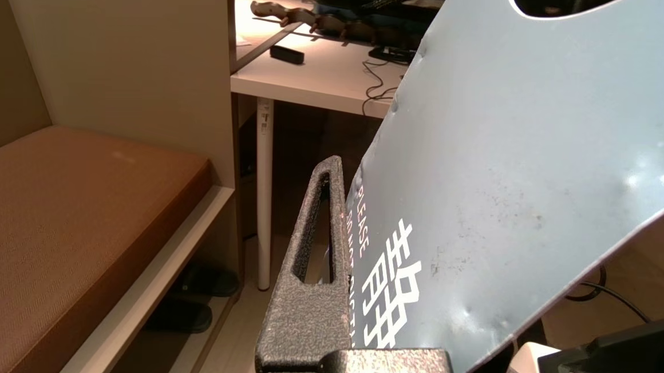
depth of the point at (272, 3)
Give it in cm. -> 113.8 cm
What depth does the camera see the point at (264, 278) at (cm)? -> 119.2 cm
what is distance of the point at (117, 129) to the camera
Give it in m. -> 0.923 m
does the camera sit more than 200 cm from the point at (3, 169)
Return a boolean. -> false
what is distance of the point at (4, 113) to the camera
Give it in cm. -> 82.9 cm
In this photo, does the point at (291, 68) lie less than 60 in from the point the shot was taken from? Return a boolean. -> true
